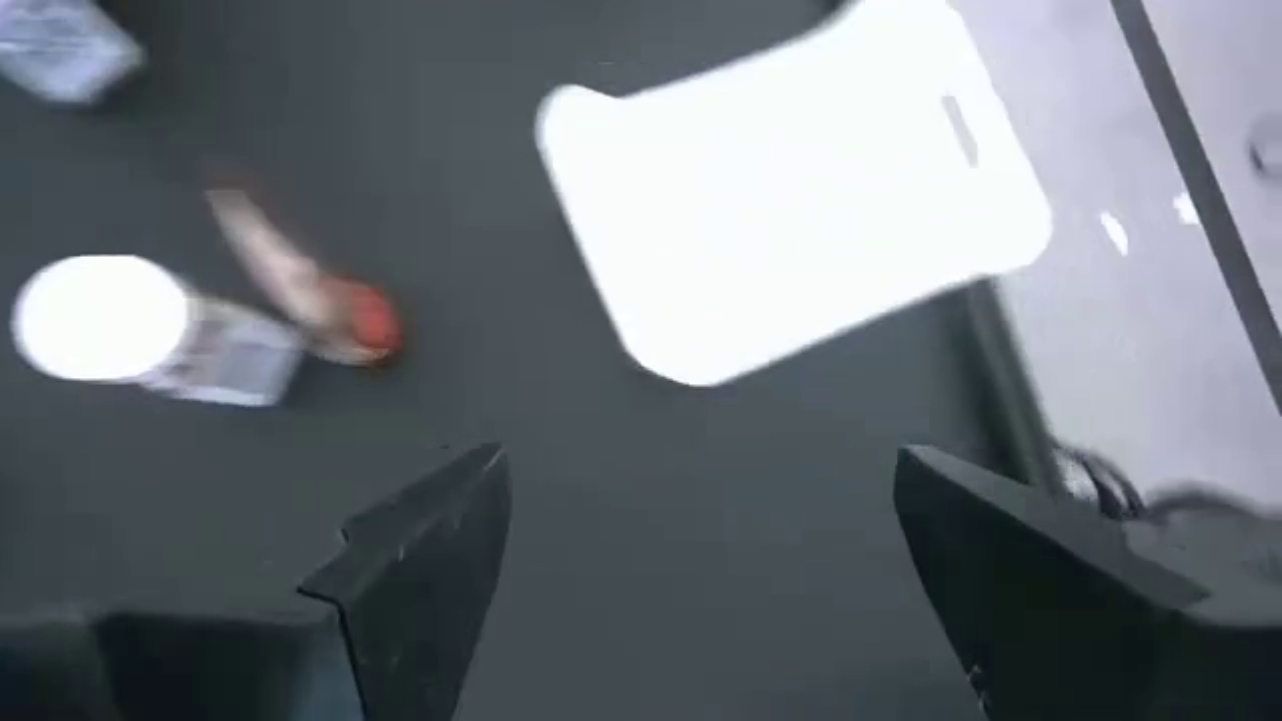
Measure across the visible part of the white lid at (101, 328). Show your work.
Physical size ≈ 4.4 cm
Edges: (101, 257), (101, 379)
Size in the image = 379 − 257 = 122 px
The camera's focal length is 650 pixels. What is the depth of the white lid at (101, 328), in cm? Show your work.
Depth = focal length × physical size / size in the image = 650 × 4.4 / 122 = 23.4 cm
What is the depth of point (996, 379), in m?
0.351
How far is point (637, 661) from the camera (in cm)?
33.2
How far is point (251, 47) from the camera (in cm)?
35.3
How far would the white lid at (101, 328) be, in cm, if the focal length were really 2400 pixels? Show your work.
Depth = focal length × physical size / size in the image = 2400 × 4.4 / 122 = 86.6 cm
